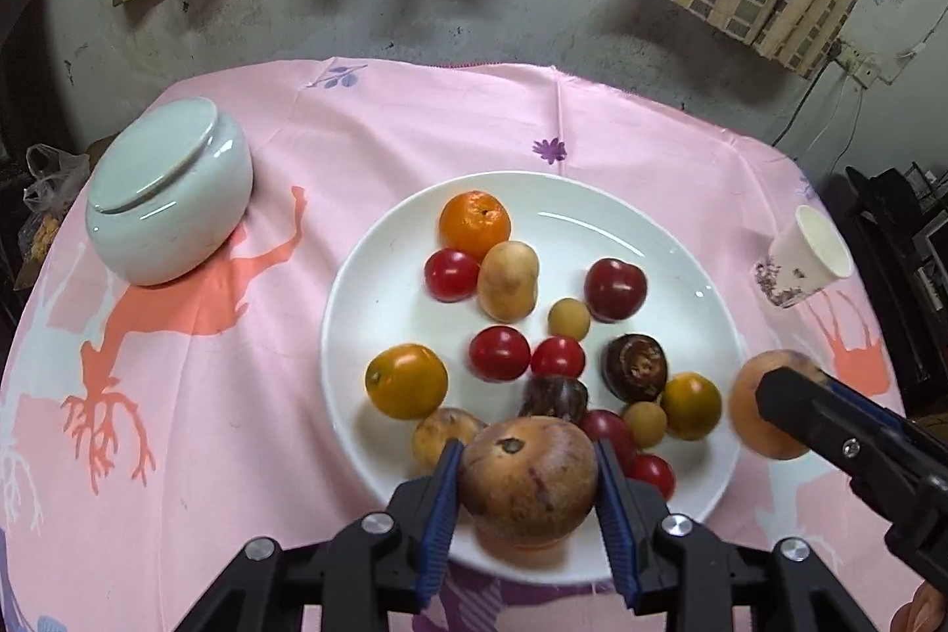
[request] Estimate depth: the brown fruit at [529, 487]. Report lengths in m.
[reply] About 0.097 meters.
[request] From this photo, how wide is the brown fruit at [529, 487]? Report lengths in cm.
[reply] About 3.7 centimeters.
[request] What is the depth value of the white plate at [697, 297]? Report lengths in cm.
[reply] About 27.1 centimeters.
